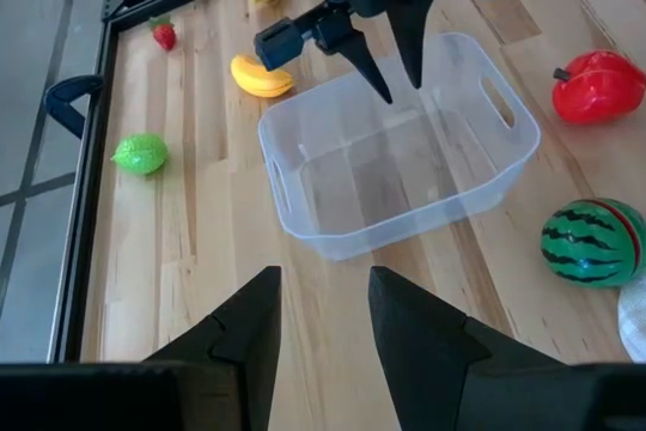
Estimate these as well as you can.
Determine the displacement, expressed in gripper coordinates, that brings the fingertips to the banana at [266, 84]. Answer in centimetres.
Using the gripper's own axes, the move from the fingertips to the banana at [266, 84] is 5 cm left, 5 cm up and 39 cm forward.
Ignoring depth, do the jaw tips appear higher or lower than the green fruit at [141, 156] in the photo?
The jaw tips are lower in the photo.
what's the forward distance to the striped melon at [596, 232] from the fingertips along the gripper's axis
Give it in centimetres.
14 cm ahead.
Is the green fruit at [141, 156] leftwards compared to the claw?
Yep
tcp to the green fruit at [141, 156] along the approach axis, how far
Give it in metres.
Approximately 0.35 m.
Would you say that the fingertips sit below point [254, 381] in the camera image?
Nope.
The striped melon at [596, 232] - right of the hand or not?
Yep
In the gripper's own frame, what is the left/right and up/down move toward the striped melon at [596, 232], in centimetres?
The gripper should go 18 cm right and 4 cm down.
